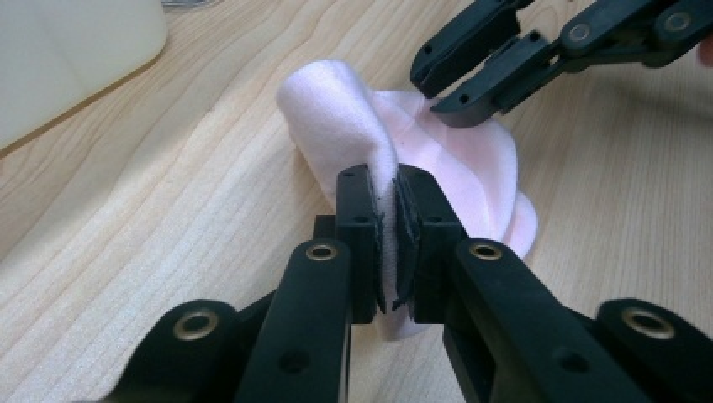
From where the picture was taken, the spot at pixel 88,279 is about 12 cm away.
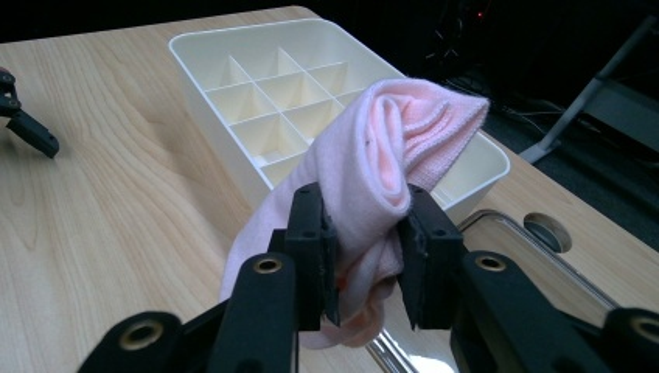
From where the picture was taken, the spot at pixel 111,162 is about 31 cm away.
